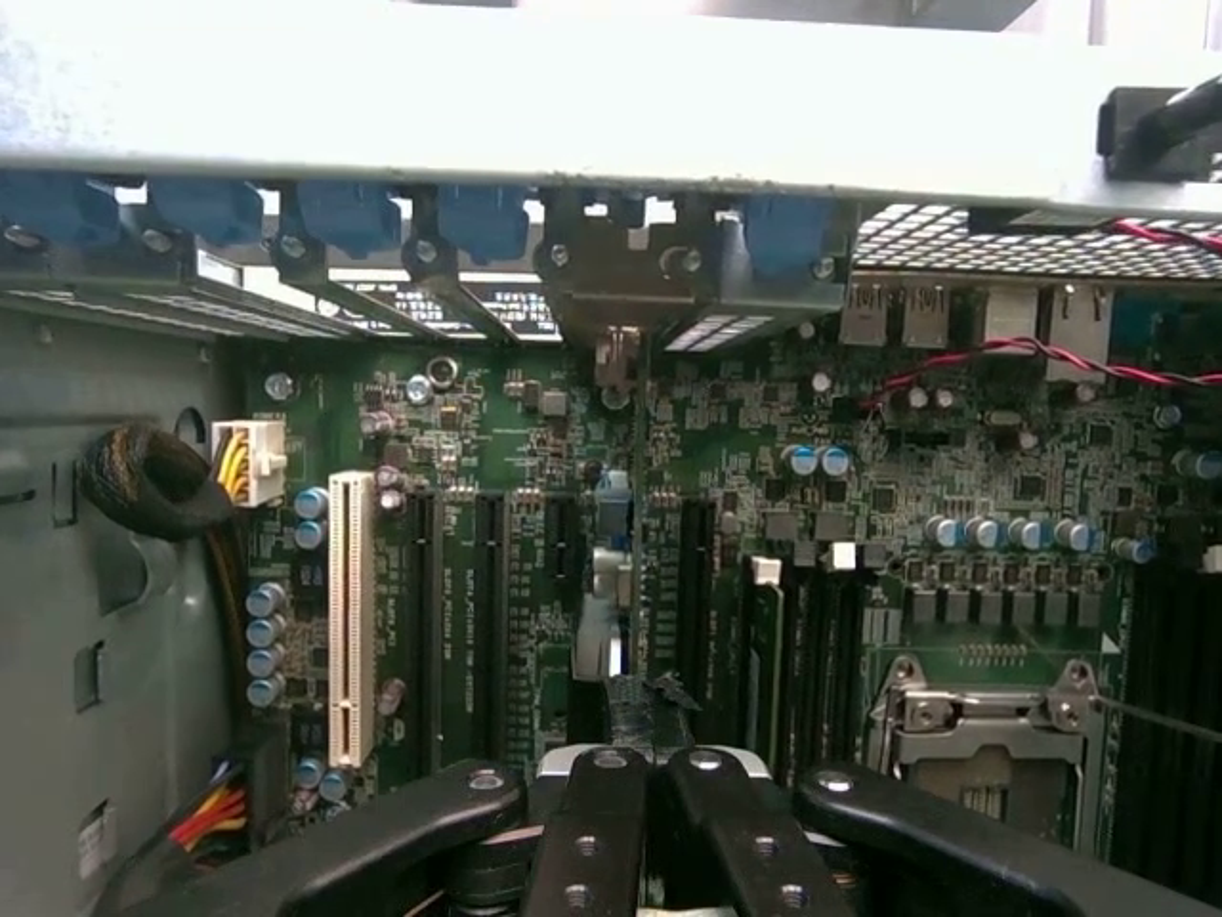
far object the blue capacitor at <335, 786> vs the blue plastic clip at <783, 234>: blue capacitor
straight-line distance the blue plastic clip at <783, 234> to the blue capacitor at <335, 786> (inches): 8
